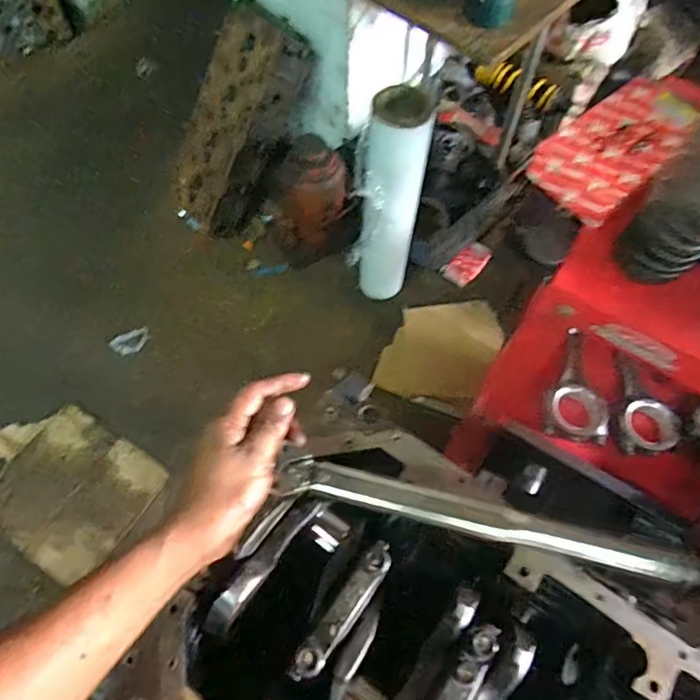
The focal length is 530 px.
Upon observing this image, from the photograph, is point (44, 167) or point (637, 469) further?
point (44, 167)

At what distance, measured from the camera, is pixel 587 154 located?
18.85 inches

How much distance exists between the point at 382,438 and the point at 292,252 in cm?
86.6

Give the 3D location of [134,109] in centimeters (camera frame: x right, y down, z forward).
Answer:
(-81.8, -91.5, 199.7)

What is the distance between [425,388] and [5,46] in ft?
5.568

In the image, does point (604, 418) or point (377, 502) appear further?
point (604, 418)

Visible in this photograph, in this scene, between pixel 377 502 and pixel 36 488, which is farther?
pixel 36 488

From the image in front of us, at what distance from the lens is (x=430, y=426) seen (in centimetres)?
103.1

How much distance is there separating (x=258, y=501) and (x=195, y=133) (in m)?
1.110

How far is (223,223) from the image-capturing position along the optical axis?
4.288ft

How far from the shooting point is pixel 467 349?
1.176 m

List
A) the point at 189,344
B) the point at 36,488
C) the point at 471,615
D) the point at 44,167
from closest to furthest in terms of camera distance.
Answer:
1. the point at 471,615
2. the point at 36,488
3. the point at 189,344
4. the point at 44,167

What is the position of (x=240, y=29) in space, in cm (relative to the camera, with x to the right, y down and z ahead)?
(-22.5, -66.0, 108.0)

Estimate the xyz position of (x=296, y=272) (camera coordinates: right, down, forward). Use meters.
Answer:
(-0.131, -0.190, 1.278)

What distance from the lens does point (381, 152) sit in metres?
0.894

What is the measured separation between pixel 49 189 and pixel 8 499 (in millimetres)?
1393

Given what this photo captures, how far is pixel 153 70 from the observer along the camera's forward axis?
6.305 feet

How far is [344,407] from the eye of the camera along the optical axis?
1.625 ft

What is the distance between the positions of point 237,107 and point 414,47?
454 millimetres

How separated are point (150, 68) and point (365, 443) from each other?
1.972 m

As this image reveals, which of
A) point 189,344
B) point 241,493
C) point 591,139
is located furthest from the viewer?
point 189,344

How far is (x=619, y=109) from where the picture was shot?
0.508m

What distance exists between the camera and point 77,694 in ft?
0.953
